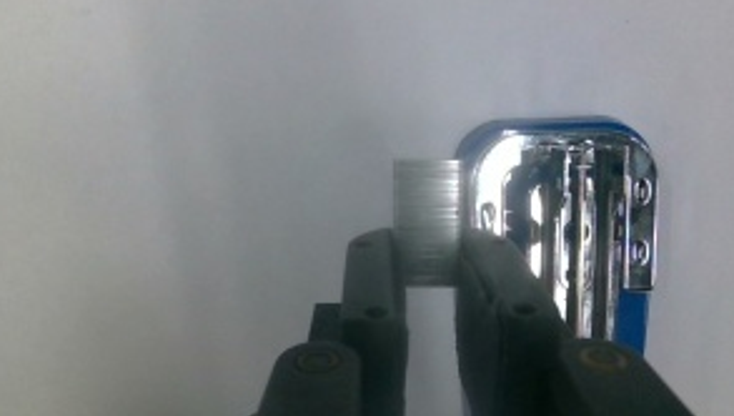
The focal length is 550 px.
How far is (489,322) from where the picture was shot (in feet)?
0.26

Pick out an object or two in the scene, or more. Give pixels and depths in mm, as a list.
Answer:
- open blue stapler [569,209]: 149 mm

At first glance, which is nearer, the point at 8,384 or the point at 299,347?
the point at 299,347

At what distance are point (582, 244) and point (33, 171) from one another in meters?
0.17

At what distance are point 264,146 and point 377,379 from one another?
0.369 feet

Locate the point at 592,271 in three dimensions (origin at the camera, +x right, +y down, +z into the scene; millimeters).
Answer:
(63, 18, 150)

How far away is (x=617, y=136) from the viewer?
0.15 meters

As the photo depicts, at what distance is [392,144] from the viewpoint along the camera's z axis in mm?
170

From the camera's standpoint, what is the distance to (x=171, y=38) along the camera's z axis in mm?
172

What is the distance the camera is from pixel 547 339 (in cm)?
7.3

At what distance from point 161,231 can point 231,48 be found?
62 mm

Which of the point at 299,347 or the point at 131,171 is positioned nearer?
the point at 299,347

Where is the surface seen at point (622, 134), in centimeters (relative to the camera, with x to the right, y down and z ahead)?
(7.1, -2.0, 15.1)

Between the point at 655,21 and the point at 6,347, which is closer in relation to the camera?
the point at 655,21

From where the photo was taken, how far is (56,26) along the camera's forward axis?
0.573 ft

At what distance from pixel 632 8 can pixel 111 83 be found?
160mm

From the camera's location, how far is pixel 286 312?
0.581 ft

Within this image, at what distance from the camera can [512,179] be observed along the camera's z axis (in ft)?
0.50
